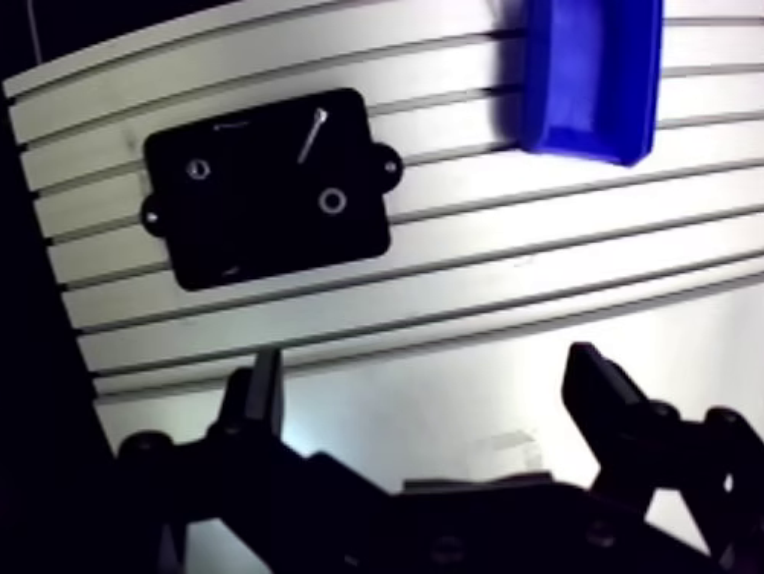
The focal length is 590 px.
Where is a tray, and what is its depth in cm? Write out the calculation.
Position in the image: (258, 245)
Edge pixels: (141, 214), (403, 163)
Span in pixels = sqrt((403 - 141)^2 + (214 - 163)^2) = 267 px
Real span ≈ 24.2 cm
Distance = focal length * real span / span in pixels = 590 * 24.2 / 267 = 53.5 cm
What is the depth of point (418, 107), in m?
0.494
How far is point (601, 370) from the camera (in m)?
0.144
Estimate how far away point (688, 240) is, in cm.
51.2
